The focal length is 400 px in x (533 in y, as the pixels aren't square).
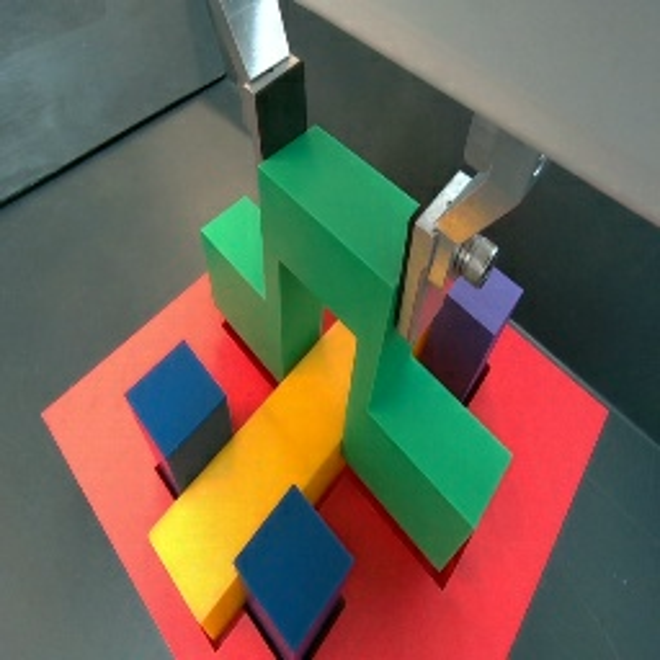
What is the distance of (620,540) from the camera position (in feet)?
0.84

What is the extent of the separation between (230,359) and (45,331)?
6.60 inches

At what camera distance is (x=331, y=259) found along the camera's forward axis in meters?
0.14

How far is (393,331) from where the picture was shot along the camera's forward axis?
14.2 centimetres

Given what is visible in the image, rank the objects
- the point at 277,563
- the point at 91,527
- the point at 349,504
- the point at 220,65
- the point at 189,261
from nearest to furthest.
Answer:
the point at 277,563 → the point at 349,504 → the point at 91,527 → the point at 189,261 → the point at 220,65

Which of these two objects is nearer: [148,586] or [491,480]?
[491,480]

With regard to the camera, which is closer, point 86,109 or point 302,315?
point 302,315

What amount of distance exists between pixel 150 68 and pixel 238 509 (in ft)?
1.29

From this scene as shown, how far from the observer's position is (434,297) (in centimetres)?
13.0

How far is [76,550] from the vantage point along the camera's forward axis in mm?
235

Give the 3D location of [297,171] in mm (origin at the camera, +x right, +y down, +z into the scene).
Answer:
(-9, -44, 149)

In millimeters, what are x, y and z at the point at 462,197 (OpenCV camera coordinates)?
(36, -26, 104)

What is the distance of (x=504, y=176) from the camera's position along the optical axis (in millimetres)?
92

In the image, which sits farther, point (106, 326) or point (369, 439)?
point (106, 326)

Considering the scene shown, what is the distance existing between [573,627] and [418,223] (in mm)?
230

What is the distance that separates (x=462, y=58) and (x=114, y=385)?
0.22 m

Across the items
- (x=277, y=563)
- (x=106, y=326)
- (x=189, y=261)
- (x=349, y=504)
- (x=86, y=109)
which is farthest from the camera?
(x=86, y=109)

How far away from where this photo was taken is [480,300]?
0.20m

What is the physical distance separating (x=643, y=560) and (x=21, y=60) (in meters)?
0.57

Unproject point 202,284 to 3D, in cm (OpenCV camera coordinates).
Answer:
(-7.8, -2.2, 26.2)

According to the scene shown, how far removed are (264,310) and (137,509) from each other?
9.6cm

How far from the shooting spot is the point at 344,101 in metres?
0.38

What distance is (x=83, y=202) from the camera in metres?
0.36
